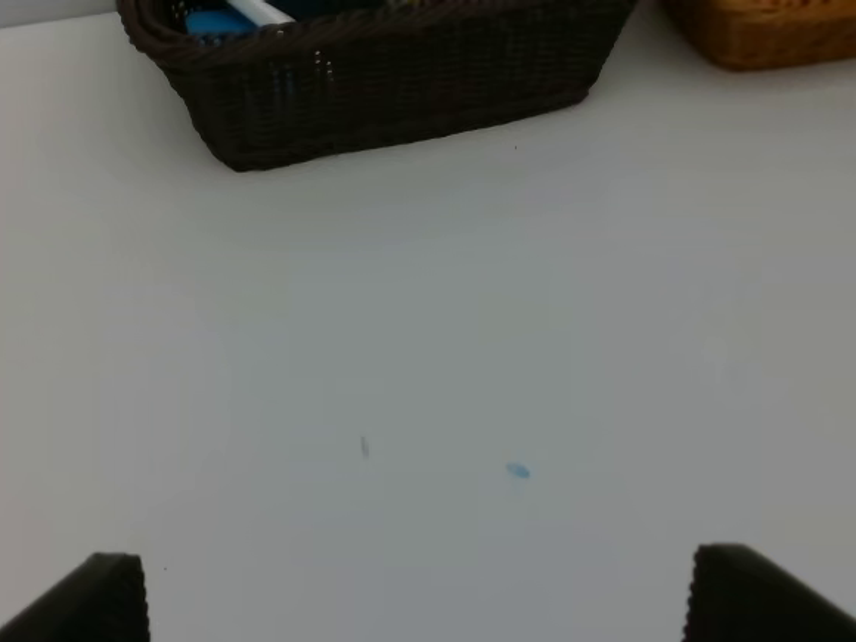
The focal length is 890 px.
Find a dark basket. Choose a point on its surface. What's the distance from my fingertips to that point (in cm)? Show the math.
Where the fingertips would meet: pixel (416, 576), depth ≈ 12.4 cm
Dark basket: pixel (399, 90), depth ≈ 49.5 cm
Ahead = object depth − fingertip depth = 49.5 − 12.4 = 37.1 cm
Right of the fingertips ≈ 0.1 cm
Down from the fingertips ≈ -17.7 cm
Distance = √(ahead² + right² + down²) = √(37.1² + 0.1² + (-17.7)²) = 41.1 cm
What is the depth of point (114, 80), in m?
0.574
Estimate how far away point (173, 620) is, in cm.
36.2
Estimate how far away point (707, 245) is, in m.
0.498
